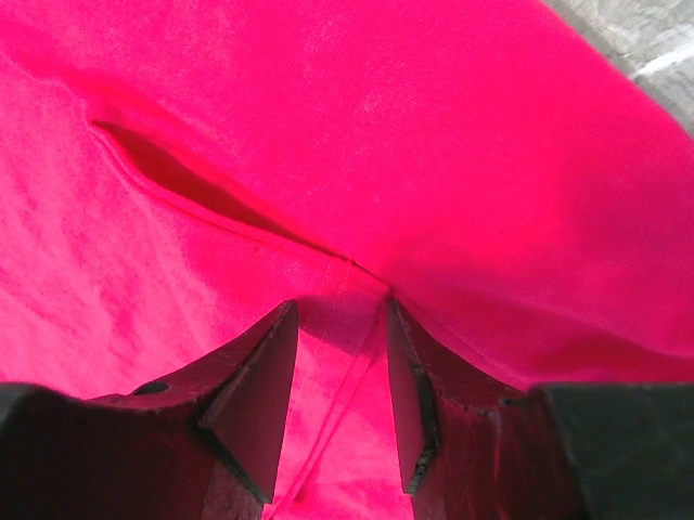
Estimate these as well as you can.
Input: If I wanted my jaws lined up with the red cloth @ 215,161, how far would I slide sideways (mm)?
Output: left 41 millimetres
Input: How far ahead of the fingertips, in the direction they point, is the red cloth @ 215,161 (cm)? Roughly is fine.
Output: approximately 3 centimetres
